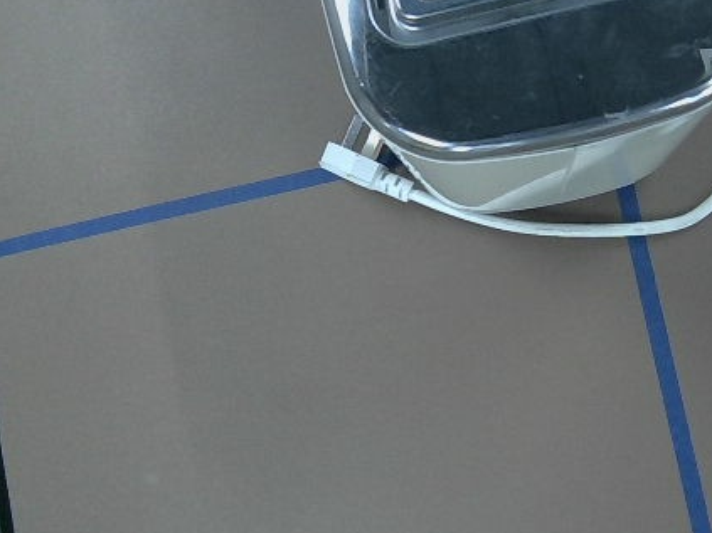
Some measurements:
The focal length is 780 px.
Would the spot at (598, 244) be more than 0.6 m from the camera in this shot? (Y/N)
N
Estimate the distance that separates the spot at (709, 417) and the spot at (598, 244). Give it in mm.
110 mm
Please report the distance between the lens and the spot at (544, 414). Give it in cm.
42.3 cm
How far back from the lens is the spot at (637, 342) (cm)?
41.4 cm
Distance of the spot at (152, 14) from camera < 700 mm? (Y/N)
Y
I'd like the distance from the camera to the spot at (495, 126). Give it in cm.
25.9 cm
